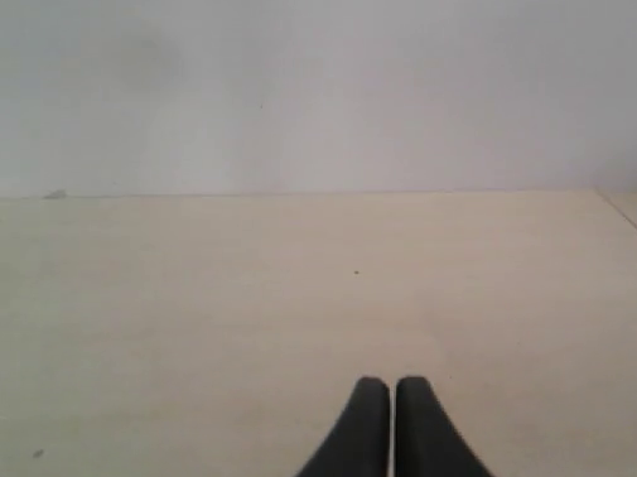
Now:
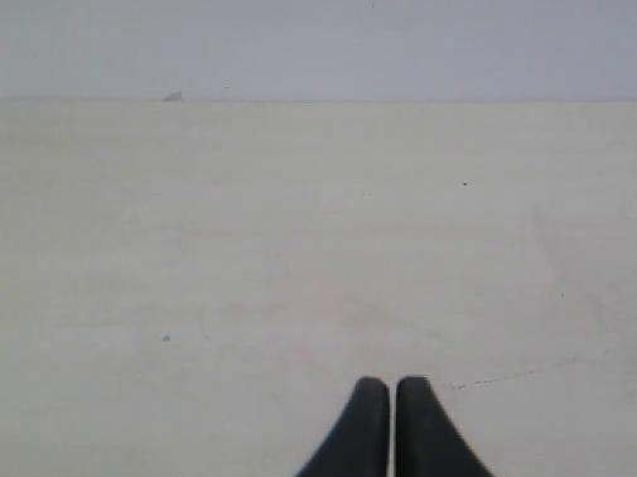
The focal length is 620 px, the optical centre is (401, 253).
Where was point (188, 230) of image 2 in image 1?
[66, 333]
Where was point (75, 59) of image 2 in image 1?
out of view
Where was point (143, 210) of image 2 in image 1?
[16, 314]
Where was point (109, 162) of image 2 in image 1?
out of view
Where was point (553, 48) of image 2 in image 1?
[433, 144]
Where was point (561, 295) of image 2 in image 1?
[447, 379]
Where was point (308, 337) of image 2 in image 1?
[193, 441]
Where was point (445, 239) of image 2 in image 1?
[336, 328]
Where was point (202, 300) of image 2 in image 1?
[79, 409]
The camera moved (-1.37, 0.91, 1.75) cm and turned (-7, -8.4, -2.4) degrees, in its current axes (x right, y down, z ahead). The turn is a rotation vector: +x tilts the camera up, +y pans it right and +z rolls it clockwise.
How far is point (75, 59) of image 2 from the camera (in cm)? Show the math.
Same point in image 1: out of view, so can't triangulate
Depth by eye: about 62.7 cm
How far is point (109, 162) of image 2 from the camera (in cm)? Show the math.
Same point in image 1: out of view, so can't triangulate
Depth by eye: about 54.6 cm
